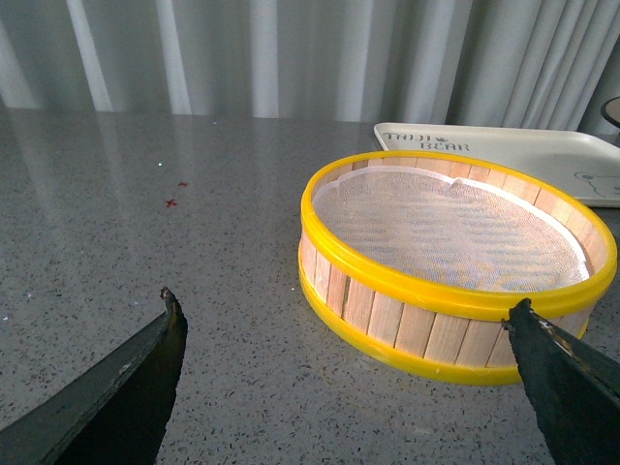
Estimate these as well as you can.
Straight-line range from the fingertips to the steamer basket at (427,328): 129 millimeters.
